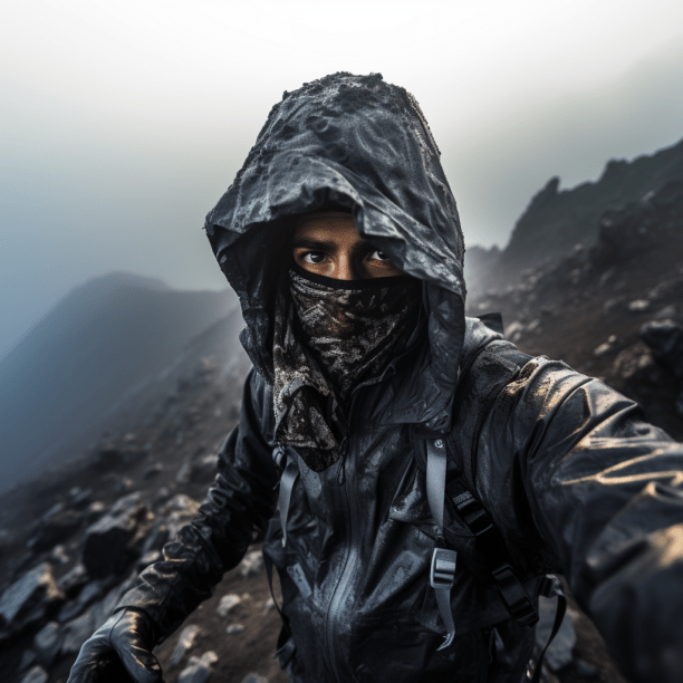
The length of the plastic buckle at <443, 568> is about forty-six millimetres.
In reality, the backpack strap at <467, 506> is fifty-eight millimetres wide.
The span of the black hood at <383, 203> along its longest direction is four hundred eighty-six millimetres.
The black hood at <383, 203> measures three hundred sixteen millimetres across.
In reality, the plastic buckle at <443, 568> is twenty-nine millimetres wide.
Comparing how far the backpack strap at <467, 506> and the jacket sleeve at <213, 522> are from the camera, the nearer is the backpack strap.
The face mask at <334, 352> and the black hood at <383, 203> differ in depth, and the closer of them is the black hood.
